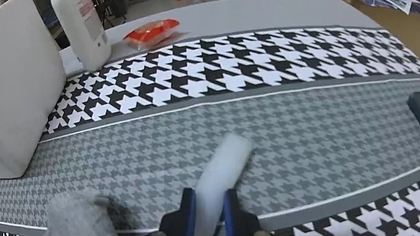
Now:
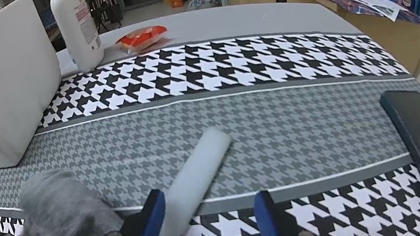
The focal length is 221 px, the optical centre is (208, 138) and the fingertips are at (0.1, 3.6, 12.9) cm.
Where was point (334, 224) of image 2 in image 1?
out of view
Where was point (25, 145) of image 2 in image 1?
[30, 154]
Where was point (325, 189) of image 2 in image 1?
[362, 203]
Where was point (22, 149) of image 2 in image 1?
[26, 159]
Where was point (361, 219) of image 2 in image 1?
[396, 233]
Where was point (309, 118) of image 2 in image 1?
[342, 123]
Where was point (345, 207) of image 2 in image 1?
[382, 221]
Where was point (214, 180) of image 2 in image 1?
[247, 197]
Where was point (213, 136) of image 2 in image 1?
[242, 144]
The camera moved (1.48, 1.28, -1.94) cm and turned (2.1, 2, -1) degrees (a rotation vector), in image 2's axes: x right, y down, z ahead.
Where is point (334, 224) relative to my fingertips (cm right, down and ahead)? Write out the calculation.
Same point in image 1: out of view, so can't triangulate
Depth ≈ 11.8 cm
Right of the camera ≈ 8.2 cm
Down from the camera ≈ 5.5 cm
From the fingertips = (right, down, depth) − fingertips = (8.2, 5.5, 11.8) − (0.1, 3.6, 12.9) = (8.1, 1.9, -1.1) cm
Would the fingertips close on that exact spot? no
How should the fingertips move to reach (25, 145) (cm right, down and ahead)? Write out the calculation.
Same point in image 1: (30, 154)
Lens distortion: too large to triangulate
Depth ≈ 20.0 cm
Right of the camera ≈ -22.4 cm
Down from the camera ≈ 0.8 cm
From the fingertips = (right, down, depth) − fingertips = (-22.4, 0.8, 20.0) − (0.1, 3.6, 12.9) = (-22.5, -2.8, 7.1) cm
Would the fingertips close on that exact spot? no
